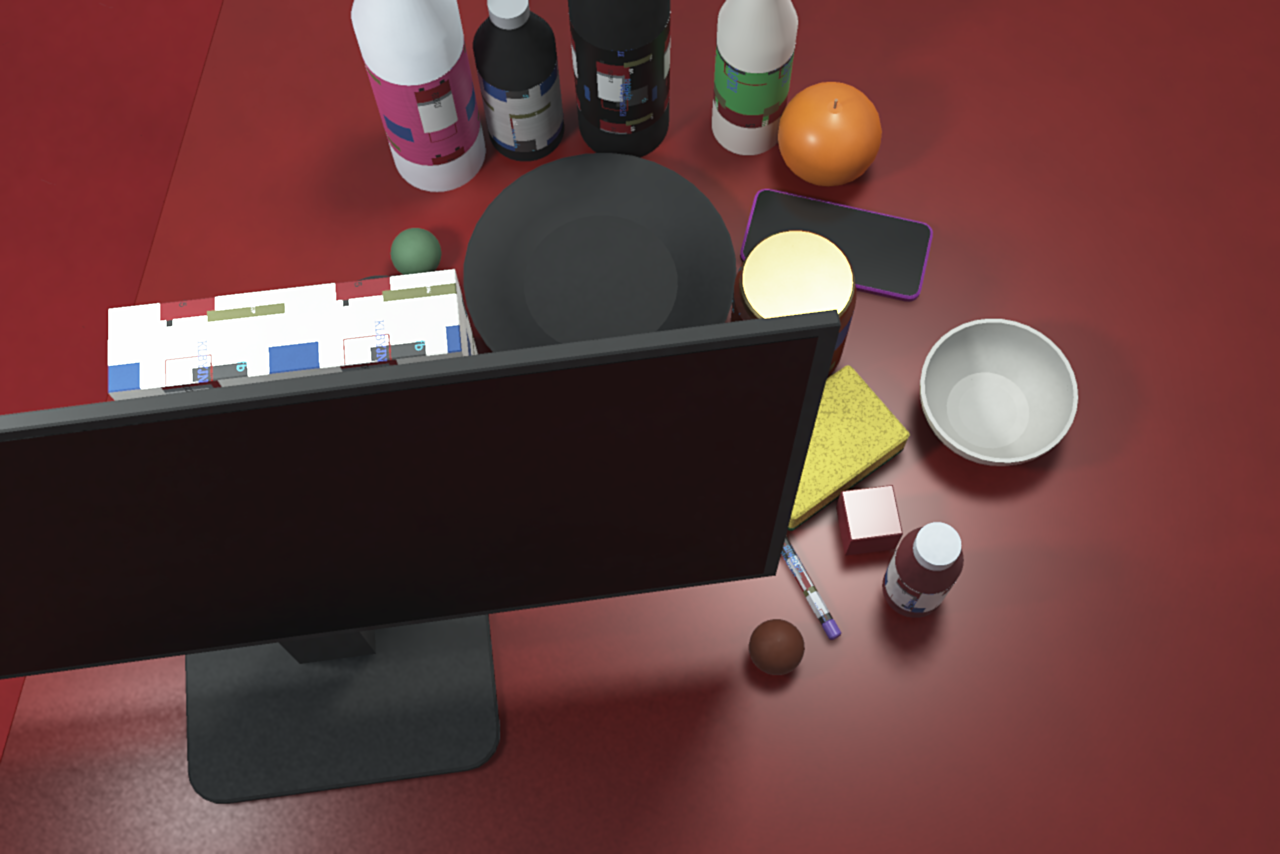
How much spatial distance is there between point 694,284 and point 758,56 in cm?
18.4

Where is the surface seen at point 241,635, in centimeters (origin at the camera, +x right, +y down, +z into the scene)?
(-25.3, 13.2, 95.2)

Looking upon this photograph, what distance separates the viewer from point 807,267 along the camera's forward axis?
1.080 meters

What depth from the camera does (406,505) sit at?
2.531 feet

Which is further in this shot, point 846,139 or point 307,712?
point 846,139

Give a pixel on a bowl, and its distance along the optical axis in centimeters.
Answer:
(998, 392), 115.5 centimeters

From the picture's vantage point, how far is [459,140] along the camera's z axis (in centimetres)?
117.8

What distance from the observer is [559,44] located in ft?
4.215

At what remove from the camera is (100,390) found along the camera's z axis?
2.033 m

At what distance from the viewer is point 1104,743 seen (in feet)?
3.475

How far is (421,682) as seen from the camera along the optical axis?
107.1cm

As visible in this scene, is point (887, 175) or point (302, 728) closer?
point (302, 728)

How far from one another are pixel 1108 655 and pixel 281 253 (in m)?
0.710

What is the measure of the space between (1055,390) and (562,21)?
0.524 meters

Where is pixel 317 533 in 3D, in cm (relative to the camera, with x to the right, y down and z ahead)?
(-17.1, 5.6, 79.3)

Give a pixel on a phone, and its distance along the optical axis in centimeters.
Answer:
(860, 233), 120.4 centimeters

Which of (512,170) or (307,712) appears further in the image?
(512,170)

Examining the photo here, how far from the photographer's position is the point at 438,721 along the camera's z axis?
106.0 centimetres

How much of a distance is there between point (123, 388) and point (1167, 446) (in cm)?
75.4
